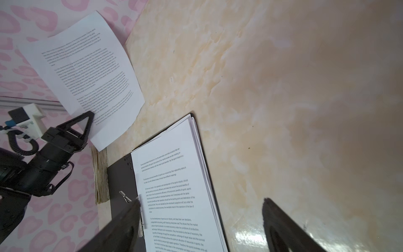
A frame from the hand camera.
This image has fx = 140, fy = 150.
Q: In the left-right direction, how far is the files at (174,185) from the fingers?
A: Left by 4.3cm
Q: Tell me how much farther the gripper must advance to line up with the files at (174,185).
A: Roughly 12.1cm
